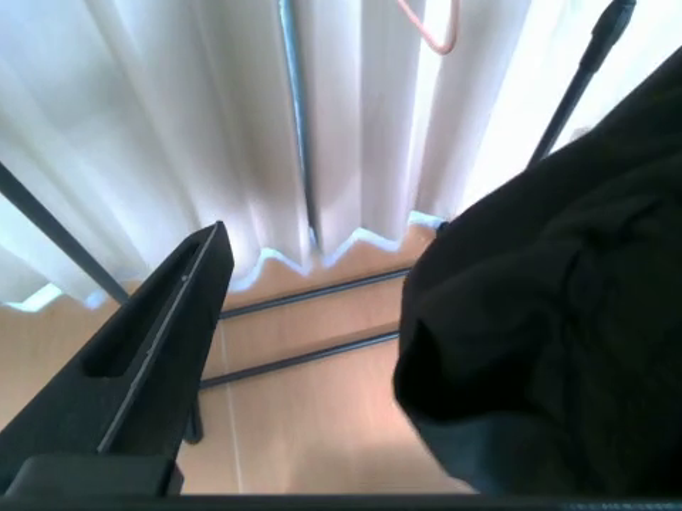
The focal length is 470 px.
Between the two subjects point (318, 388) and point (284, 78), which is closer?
point (284, 78)

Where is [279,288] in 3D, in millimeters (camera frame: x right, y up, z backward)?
(-162, -88, -1258)

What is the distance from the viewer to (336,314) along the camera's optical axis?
48.01 inches

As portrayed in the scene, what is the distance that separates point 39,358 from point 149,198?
558 millimetres

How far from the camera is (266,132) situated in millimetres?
853

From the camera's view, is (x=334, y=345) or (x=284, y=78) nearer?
(x=284, y=78)

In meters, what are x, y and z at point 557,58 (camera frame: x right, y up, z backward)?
(0.433, 0.394, -0.898)

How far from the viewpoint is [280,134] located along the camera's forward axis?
0.840 metres

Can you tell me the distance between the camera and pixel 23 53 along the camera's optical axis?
0.650 m

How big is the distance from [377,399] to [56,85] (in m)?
0.879

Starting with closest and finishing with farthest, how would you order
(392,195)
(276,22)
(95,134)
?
1. (276,22)
2. (95,134)
3. (392,195)

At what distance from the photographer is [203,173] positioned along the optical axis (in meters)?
0.898

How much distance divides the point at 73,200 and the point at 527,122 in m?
1.000

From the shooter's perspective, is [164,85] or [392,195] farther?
[392,195]

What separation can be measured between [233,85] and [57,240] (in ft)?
1.180

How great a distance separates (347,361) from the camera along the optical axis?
1159mm

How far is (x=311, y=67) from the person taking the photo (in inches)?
28.19

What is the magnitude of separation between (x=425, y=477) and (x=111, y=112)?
0.954 metres

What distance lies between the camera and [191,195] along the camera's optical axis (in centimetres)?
91.8

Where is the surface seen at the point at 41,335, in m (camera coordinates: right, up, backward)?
(-0.754, -0.203, -1.222)

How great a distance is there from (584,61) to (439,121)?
0.429 m

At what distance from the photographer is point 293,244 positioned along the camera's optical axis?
1178 millimetres

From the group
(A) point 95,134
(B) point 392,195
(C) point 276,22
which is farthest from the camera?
(B) point 392,195
